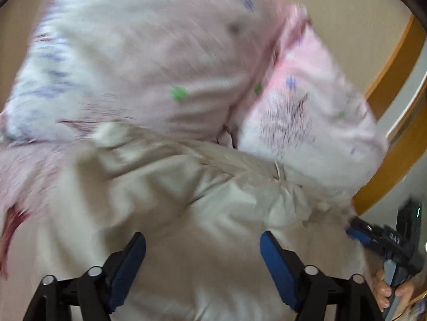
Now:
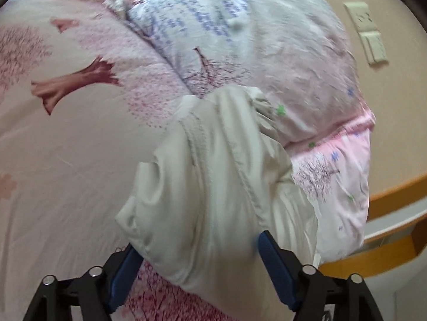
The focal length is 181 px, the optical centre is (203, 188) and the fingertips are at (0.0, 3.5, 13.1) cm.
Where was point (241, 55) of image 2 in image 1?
[92, 87]
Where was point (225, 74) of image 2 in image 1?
[96, 117]
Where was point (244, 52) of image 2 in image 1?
[93, 82]
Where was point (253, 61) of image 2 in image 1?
[106, 80]
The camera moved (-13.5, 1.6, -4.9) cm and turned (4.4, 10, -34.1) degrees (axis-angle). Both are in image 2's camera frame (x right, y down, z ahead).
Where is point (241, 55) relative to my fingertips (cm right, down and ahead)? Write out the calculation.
In image 1: (92, 87)
Lens distortion: too large to triangulate
Estimated depth: about 21.7 cm
Right of the camera: about 5.8 cm
Down from the camera: about -20.3 cm
From the fingertips = (right, down, depth) - fingertips = (5.8, -20.3, 21.7) - (0.0, 3.5, 13.1) = (5.8, -23.8, 8.6) cm
If I closed now, would that point be between the fingertips? no
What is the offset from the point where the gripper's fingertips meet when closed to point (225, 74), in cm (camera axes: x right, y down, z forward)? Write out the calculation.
In image 1: (96, 117)
Lens distortion: too large to triangulate
Estimated depth: about 23.4 cm
Right of the camera: about 3.3 cm
Down from the camera: about -17.3 cm
From the fingertips = (right, down, depth) - fingertips = (3.3, -17.3, 23.4) - (0.0, 3.5, 13.1) = (3.3, -20.8, 10.3) cm
If I closed now, would that point be between the fingertips? no
